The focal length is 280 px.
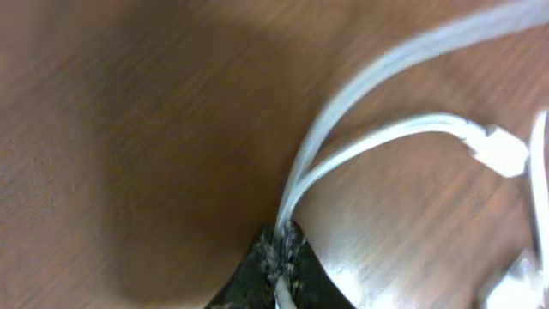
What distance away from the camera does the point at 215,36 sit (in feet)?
0.301

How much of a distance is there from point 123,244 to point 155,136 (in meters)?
0.038

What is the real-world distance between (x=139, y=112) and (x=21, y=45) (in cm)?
4.1

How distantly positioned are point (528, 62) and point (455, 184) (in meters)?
0.053

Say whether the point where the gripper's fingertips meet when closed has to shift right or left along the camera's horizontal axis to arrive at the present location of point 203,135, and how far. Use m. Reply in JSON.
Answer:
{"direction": "left", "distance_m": 0.023}

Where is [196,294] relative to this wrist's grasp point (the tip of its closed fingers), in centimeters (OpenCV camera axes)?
(-2.6, 1.4, 0.1)

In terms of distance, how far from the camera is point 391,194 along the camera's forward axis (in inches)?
3.96

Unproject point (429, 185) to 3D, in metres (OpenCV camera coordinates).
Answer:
(0.058, 0.012, 0.102)

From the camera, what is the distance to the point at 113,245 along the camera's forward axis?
9.3 centimetres

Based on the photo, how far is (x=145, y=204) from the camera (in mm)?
93

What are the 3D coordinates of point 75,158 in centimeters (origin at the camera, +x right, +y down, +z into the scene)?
(-6.4, 0.2, 9.0)

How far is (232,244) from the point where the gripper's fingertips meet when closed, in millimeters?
14

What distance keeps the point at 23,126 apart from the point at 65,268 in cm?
4.8

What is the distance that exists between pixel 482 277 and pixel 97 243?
14.1 centimetres

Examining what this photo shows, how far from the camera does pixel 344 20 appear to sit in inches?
3.75

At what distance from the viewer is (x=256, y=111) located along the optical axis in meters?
0.094

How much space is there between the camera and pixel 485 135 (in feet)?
0.335

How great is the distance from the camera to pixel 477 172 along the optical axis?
0.338 ft

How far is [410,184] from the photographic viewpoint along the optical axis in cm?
10.1

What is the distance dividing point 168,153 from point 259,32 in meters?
0.051

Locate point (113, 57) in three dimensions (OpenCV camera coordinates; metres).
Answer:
(-0.051, -0.031, 0.089)
